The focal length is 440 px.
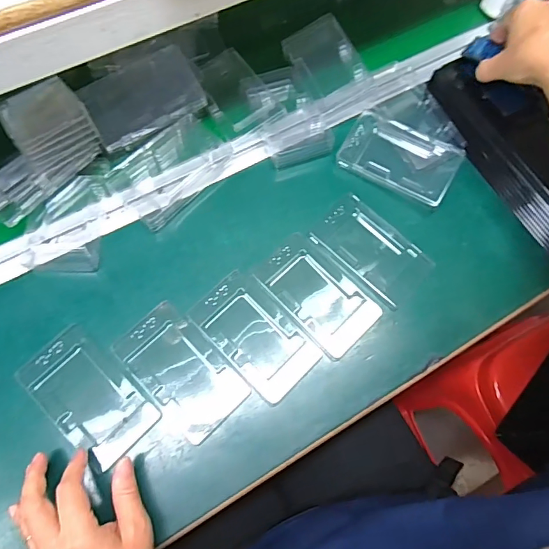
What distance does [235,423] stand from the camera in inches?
16.63

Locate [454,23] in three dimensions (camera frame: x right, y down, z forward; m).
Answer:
(0.264, -0.368, 0.643)

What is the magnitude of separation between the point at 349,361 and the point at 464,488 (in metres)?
0.82

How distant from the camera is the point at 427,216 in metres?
0.50

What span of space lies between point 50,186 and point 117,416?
0.823 feet

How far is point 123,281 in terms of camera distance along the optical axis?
46.1cm

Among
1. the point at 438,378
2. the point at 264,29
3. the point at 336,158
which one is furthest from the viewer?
the point at 264,29

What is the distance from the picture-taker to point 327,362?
448mm

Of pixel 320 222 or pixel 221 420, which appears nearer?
pixel 221 420

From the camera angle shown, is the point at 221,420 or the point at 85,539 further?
the point at 221,420

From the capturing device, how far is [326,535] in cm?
36.1

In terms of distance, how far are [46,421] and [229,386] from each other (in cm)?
17.0

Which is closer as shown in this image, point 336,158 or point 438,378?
point 336,158

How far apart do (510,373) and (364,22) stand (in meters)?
0.70

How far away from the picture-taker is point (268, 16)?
1.19 m

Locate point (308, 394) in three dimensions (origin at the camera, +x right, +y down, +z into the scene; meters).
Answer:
(0.033, 0.119, 0.435)

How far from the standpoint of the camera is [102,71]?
54.9cm

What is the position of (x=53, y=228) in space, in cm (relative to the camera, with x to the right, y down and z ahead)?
(-24.1, -5.0, 48.0)

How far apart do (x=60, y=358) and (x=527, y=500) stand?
39.6 centimetres

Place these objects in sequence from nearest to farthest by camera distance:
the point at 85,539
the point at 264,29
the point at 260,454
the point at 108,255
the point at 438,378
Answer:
the point at 85,539 < the point at 260,454 < the point at 108,255 < the point at 438,378 < the point at 264,29

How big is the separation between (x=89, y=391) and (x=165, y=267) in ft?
0.47

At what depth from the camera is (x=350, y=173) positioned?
51.7cm

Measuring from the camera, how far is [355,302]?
0.47 m
